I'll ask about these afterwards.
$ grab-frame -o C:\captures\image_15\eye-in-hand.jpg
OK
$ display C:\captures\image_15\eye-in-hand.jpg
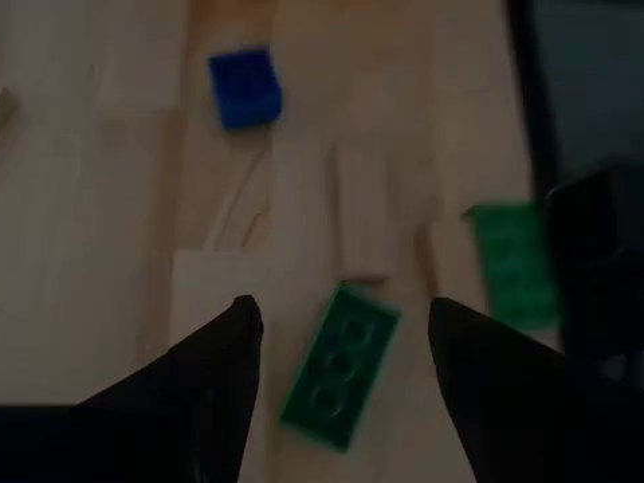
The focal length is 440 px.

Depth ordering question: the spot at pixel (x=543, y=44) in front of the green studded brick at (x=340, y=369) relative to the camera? Nope.
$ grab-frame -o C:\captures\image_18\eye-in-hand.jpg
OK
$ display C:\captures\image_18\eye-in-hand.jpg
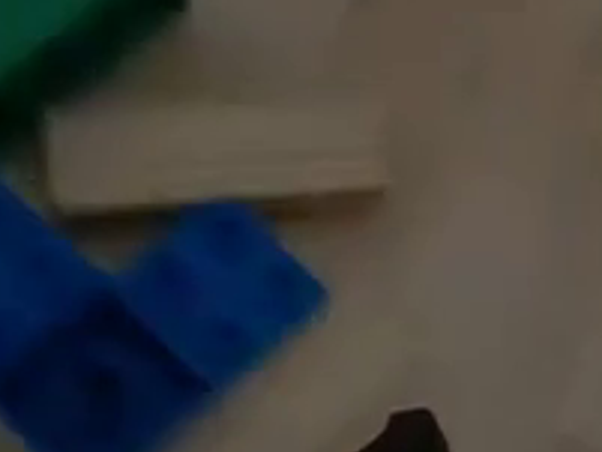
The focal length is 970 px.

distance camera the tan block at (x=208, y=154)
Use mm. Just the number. 231
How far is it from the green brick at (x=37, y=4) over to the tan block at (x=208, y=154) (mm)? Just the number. 44
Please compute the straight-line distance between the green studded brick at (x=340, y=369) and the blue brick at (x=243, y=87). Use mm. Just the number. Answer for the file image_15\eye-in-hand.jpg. 143
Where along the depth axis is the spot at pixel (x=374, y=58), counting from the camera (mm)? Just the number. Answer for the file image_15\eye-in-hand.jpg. 260
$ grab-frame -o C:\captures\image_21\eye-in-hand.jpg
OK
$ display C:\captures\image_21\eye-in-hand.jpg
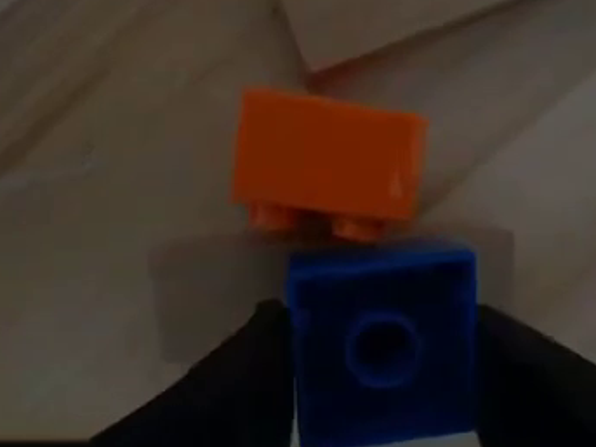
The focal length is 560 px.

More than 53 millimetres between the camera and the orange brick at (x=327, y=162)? Yep.
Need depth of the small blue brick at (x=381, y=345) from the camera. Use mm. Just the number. 96
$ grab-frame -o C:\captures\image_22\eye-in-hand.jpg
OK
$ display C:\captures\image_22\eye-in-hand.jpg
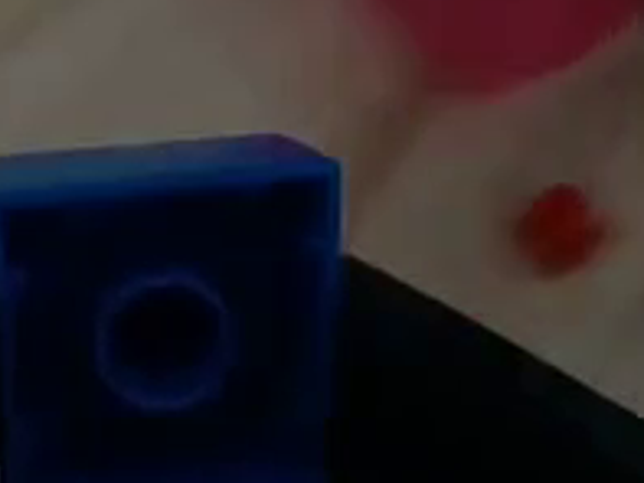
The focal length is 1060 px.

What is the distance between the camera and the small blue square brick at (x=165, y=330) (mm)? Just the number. 98
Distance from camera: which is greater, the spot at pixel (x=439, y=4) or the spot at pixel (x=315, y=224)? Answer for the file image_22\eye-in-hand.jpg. spot at pixel (x=439, y=4)
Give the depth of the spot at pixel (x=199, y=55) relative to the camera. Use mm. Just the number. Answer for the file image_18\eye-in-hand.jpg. 258
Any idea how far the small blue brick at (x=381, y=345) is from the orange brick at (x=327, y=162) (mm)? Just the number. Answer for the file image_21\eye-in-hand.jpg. 33
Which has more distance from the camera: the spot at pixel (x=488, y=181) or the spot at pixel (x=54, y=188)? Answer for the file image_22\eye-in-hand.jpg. spot at pixel (x=488, y=181)
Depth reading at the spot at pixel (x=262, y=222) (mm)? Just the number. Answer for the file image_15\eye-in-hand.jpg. 221
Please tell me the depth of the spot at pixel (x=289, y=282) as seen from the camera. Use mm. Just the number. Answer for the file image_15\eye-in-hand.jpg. 214
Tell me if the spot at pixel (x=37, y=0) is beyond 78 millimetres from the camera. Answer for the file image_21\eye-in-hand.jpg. Yep.
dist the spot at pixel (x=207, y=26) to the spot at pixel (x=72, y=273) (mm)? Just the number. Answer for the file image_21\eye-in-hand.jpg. 61
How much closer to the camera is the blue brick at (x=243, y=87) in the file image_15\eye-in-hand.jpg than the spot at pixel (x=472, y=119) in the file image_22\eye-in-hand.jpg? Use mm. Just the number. 287
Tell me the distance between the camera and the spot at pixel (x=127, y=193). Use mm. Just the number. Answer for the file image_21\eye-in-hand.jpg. 125
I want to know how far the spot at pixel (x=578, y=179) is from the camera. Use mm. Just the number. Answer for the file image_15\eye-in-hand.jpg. 214
